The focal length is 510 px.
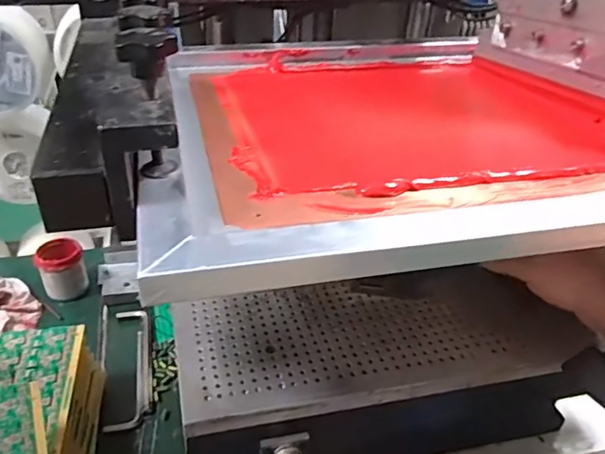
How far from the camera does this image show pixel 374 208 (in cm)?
34.0

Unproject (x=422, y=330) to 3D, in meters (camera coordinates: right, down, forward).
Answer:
(0.107, 0.095, 0.473)

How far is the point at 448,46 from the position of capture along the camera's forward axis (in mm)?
682

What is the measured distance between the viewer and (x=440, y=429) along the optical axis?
0.634 metres

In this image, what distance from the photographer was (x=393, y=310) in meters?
0.495

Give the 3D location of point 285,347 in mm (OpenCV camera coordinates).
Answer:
(-16, 105, 445)

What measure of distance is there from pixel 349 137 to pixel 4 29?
74.8 cm

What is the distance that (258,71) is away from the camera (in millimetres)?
576

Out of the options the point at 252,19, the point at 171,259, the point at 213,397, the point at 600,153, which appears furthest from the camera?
the point at 252,19

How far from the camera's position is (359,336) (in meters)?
0.464

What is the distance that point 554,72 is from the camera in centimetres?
49.8

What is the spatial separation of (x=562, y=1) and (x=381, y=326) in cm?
33.0

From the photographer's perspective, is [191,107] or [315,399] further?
[191,107]

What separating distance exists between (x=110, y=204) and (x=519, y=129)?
36.9cm

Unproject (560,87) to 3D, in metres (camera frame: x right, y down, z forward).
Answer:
(0.238, -0.129, 0.500)

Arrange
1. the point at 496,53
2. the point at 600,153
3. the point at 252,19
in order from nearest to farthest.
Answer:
1. the point at 600,153
2. the point at 496,53
3. the point at 252,19

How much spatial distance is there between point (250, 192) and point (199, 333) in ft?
0.553

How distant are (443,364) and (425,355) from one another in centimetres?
1.6

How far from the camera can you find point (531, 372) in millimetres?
435

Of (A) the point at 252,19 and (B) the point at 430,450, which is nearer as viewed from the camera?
(B) the point at 430,450

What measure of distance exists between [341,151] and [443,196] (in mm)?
98

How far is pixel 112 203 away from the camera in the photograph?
0.950 ft

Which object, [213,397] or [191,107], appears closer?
[213,397]
